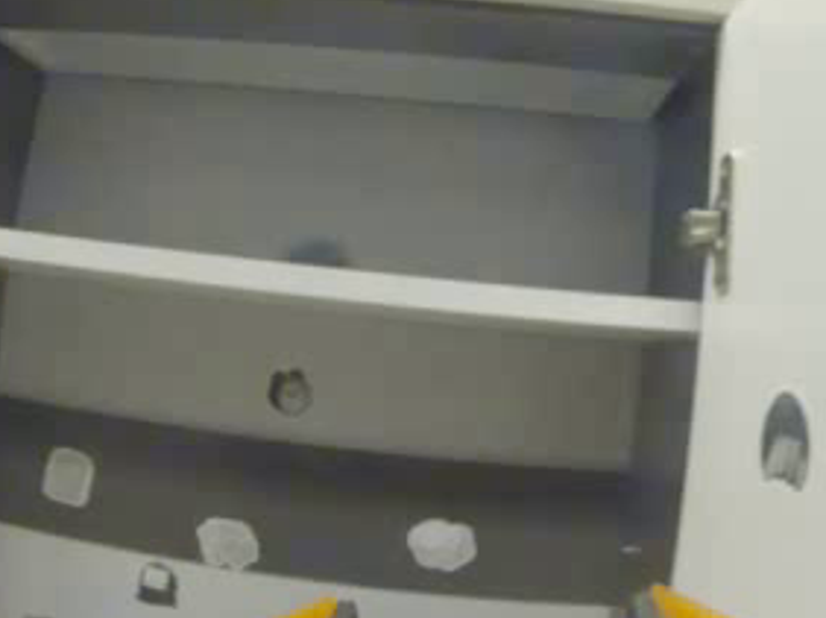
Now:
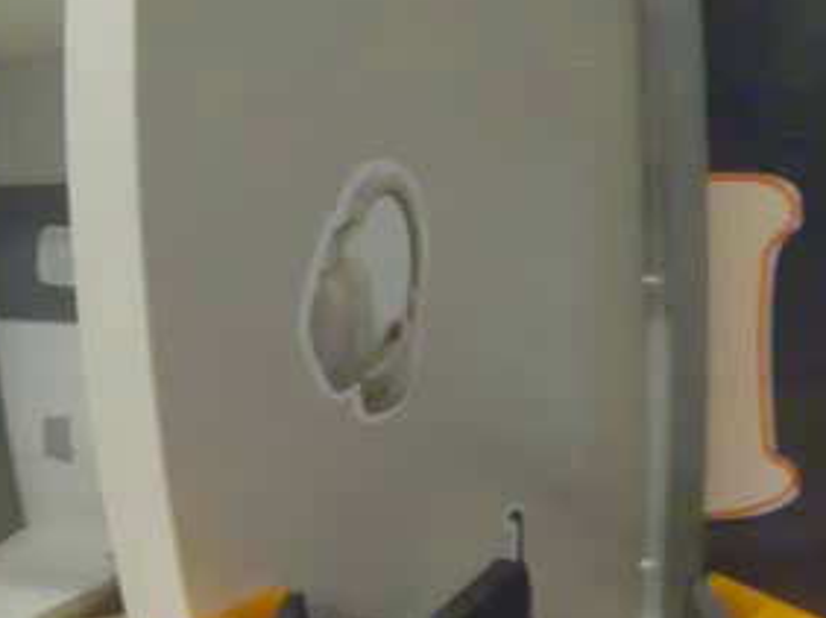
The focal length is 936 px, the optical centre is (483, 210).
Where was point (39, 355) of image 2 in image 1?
[27, 562]
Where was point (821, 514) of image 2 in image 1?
out of view
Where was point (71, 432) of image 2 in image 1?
out of view
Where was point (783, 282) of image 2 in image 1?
hidden
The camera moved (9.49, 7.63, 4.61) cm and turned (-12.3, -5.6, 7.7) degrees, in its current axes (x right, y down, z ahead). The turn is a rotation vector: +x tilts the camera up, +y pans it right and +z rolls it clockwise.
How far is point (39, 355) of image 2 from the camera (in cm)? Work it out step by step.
Match in image 1: (27, 562)
Lens distortion: too large to triangulate
Estimated depth ≈ 67.0 cm
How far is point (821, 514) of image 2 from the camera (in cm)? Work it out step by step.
Match in image 1: out of view, so can't triangulate
Estimated depth ≈ 67.2 cm
